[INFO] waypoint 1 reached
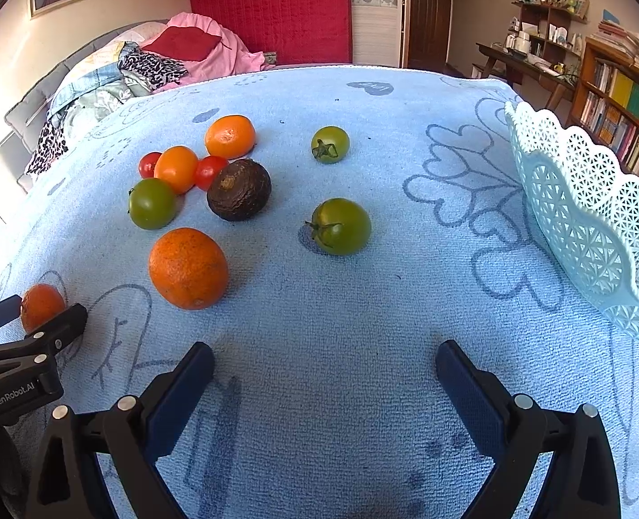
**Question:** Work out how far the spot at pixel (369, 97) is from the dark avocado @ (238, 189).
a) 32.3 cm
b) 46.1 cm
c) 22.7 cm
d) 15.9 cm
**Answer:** c) 22.7 cm

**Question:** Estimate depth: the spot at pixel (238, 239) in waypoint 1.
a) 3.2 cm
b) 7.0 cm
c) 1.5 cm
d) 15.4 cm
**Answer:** d) 15.4 cm

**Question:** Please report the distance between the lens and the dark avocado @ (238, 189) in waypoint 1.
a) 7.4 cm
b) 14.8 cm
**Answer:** b) 14.8 cm

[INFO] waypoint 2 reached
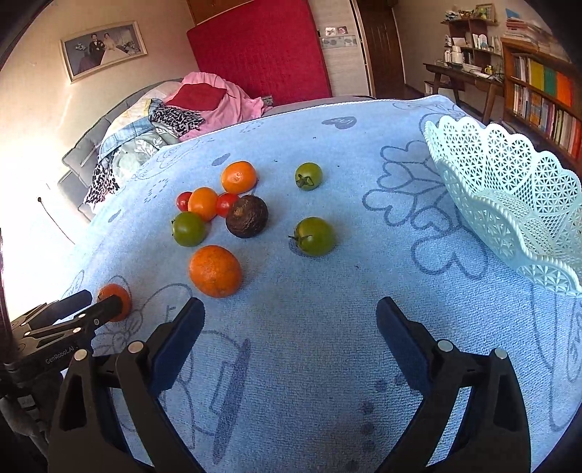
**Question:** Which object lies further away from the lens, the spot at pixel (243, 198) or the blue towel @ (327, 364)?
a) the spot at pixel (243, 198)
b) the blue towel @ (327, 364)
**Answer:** a) the spot at pixel (243, 198)

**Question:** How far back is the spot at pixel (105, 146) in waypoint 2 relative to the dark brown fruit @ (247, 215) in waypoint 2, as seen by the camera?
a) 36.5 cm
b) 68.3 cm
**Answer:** b) 68.3 cm

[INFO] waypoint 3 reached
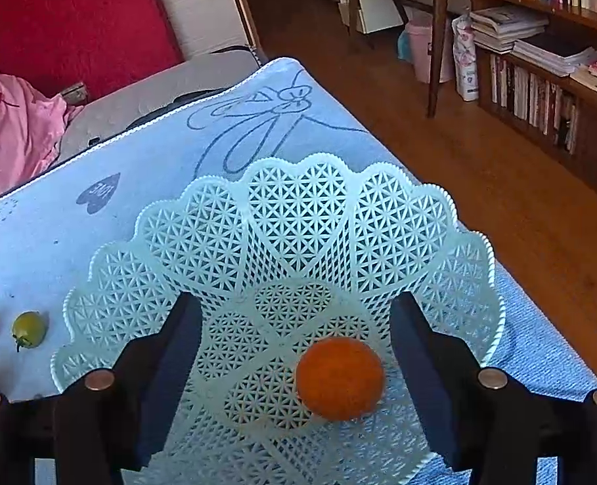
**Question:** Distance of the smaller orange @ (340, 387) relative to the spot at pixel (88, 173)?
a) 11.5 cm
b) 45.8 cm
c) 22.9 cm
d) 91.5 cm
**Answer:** b) 45.8 cm

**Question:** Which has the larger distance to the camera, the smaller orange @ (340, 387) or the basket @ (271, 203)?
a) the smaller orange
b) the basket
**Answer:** b) the basket

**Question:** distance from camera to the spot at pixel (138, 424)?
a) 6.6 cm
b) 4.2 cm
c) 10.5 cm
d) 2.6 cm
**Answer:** a) 6.6 cm

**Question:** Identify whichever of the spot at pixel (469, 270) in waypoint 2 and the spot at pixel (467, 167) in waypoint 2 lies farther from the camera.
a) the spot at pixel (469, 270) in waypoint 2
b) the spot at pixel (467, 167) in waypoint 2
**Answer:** b) the spot at pixel (467, 167) in waypoint 2

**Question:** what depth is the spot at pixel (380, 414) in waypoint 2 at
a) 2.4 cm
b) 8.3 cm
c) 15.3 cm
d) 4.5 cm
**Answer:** b) 8.3 cm

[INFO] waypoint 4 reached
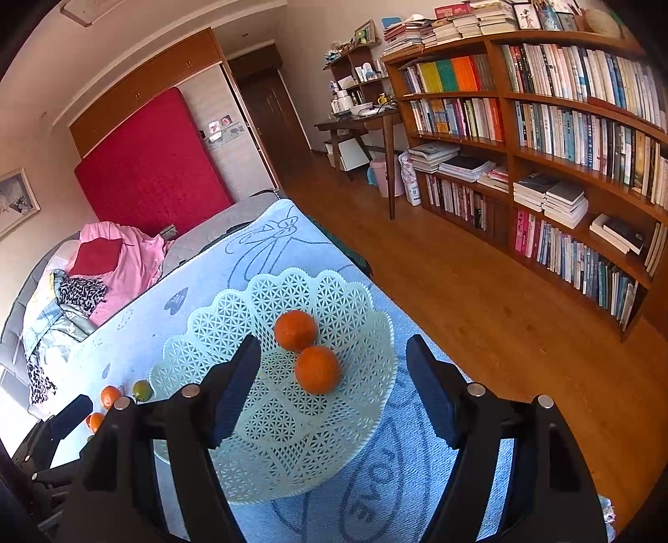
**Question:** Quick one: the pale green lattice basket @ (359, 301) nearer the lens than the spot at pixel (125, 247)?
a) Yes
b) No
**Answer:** a) Yes

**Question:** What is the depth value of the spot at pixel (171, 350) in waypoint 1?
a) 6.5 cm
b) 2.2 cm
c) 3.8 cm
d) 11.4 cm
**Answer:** d) 11.4 cm

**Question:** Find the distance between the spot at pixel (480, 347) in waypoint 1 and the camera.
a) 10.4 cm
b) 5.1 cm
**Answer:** a) 10.4 cm

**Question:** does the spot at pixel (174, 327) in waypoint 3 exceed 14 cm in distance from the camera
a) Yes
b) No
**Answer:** b) No

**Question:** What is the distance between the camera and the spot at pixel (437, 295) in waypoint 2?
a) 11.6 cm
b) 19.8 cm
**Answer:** a) 11.6 cm

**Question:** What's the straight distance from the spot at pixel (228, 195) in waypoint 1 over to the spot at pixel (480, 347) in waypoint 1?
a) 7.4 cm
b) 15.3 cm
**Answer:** b) 15.3 cm

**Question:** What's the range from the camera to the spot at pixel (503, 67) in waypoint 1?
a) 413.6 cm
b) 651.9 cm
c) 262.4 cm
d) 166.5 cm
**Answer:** d) 166.5 cm

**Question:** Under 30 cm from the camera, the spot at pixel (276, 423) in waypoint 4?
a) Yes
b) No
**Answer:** a) Yes

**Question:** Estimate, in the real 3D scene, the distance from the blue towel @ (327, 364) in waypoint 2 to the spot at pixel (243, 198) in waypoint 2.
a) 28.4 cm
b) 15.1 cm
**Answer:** b) 15.1 cm

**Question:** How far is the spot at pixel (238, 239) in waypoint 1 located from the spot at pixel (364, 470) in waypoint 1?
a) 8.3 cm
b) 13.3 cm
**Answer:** b) 13.3 cm

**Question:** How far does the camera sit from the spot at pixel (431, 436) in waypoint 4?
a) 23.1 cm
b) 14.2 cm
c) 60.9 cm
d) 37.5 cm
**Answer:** b) 14.2 cm

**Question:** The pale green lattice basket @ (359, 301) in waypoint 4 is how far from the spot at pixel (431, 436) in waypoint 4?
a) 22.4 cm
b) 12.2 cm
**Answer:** b) 12.2 cm

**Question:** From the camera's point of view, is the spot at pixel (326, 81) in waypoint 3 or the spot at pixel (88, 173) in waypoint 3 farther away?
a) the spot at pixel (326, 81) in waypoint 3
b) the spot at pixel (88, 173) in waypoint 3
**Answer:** a) the spot at pixel (326, 81) in waypoint 3

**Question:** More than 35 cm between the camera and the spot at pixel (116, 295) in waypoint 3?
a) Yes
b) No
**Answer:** b) No

